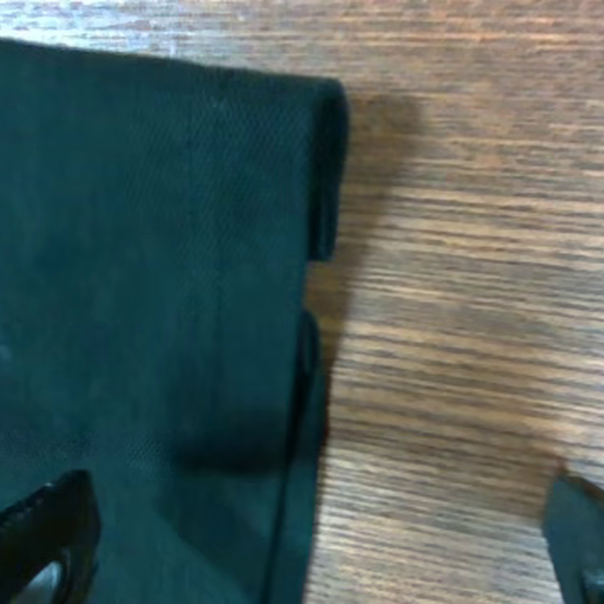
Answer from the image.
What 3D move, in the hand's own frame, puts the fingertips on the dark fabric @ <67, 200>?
4.8 cm left, then 4.7 cm up, then 2.4 cm forward
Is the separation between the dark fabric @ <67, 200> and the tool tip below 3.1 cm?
No
